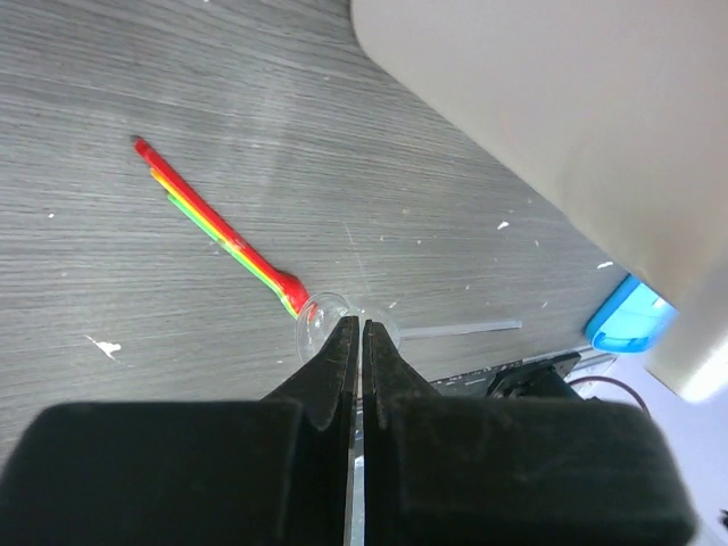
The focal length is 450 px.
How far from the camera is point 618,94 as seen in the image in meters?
0.086

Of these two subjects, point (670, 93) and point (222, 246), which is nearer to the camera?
point (670, 93)

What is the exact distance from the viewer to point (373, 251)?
0.290 m

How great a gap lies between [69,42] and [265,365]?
217 mm

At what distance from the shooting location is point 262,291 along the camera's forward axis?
0.262 m

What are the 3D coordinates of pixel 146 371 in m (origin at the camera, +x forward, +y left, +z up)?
(0.255, 0.126, -0.056)

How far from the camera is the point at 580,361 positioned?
0.715m

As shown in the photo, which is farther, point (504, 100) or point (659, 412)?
point (659, 412)

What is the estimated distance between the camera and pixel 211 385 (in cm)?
29.2

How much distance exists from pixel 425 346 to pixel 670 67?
34.9 centimetres

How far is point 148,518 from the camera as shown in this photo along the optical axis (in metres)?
0.029

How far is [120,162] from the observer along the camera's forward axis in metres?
0.177

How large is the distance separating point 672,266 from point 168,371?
0.850 ft

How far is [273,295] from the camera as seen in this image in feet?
0.883

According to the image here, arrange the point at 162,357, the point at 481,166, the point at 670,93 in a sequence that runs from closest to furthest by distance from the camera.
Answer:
the point at 670,93 → the point at 162,357 → the point at 481,166

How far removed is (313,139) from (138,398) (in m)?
0.186

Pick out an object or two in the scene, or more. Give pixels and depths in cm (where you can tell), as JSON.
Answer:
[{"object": "thin red-orange stick", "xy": [216, 222], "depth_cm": 21.4}, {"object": "thin clear tube", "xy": [455, 330]}]

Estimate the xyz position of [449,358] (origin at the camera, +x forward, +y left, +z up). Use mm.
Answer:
(455, -87, -86)
